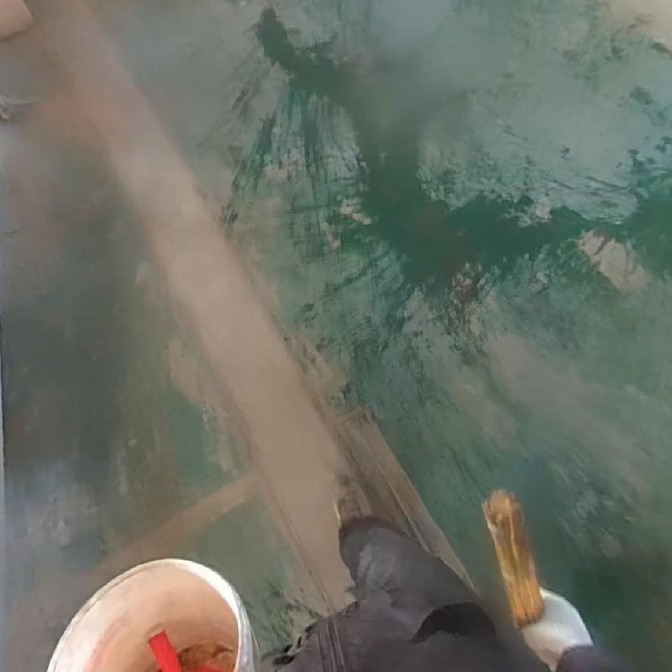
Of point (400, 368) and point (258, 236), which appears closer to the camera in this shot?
point (400, 368)

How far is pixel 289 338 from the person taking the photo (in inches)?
65.08

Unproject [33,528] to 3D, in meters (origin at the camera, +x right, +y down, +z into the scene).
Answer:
(-0.929, 0.591, 1.359)

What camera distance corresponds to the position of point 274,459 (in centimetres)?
147.4

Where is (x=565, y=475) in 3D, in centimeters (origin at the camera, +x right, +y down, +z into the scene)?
(76.0, 46.4, 147.0)

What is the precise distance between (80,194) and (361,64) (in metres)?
1.439

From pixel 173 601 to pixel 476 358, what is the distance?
1199 millimetres

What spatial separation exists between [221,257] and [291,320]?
0.405 m

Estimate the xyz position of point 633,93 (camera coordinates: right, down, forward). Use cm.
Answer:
(141.9, -115.7, 211.3)

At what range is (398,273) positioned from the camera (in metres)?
1.760

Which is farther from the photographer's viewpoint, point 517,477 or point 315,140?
point 315,140

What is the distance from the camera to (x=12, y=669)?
46.22 inches

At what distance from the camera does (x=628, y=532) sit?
4.611 feet

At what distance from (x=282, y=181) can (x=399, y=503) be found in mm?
1440

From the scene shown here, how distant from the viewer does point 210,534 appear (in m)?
1.382

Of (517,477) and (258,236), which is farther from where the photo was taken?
(258,236)

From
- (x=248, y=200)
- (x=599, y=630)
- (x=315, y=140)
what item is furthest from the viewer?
(x=315, y=140)

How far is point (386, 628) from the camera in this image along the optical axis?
0.404 m

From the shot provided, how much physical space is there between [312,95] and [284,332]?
1245mm

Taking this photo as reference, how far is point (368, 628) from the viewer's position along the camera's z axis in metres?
0.407

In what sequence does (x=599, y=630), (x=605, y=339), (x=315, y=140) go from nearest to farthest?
(x=599, y=630)
(x=605, y=339)
(x=315, y=140)

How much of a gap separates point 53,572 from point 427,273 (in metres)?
1.601

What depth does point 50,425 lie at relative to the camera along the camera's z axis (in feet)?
4.798
